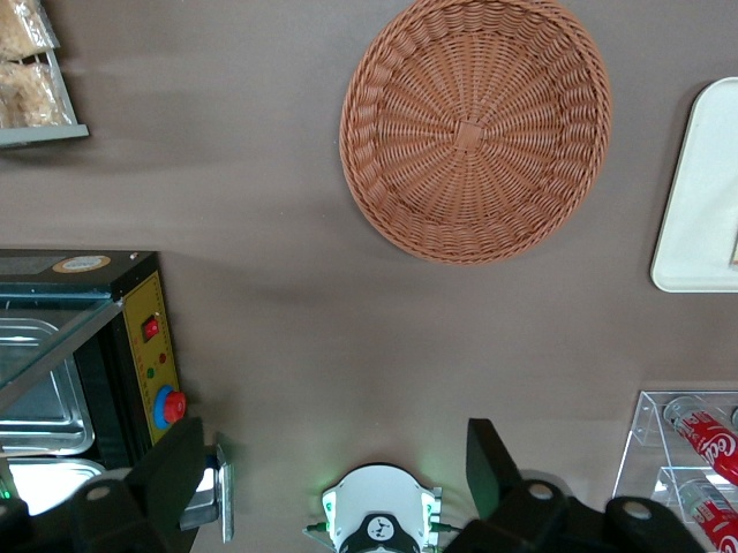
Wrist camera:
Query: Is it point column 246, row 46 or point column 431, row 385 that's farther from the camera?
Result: point column 431, row 385
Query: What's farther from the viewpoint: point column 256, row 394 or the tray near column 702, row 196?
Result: point column 256, row 394
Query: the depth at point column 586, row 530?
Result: 0.098 m
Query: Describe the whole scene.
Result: A grey surface holds a round woven basket, a white tray at the right edge, and a black oven with a yellow control panel on the left. Red-labelled Coca-Cola bottles lie in a clear rack at the lower right, and clear-wrapped packages sit on a grey rack at the upper left. Black gripper parts and a white device with green lights show along the bottom.
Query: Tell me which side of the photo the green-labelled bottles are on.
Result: Right side, but their labels are red.
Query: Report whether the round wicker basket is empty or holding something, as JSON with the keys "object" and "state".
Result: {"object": "round wicker basket", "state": "empty"}
